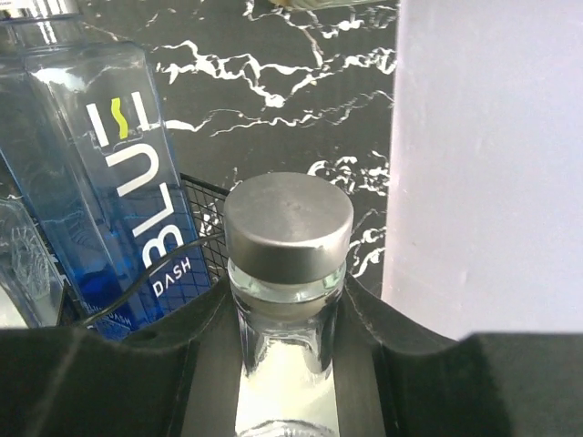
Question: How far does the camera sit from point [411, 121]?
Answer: 43.9 cm

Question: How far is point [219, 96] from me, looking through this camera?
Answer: 27.9 cm

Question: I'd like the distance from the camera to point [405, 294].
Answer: 54.3 cm

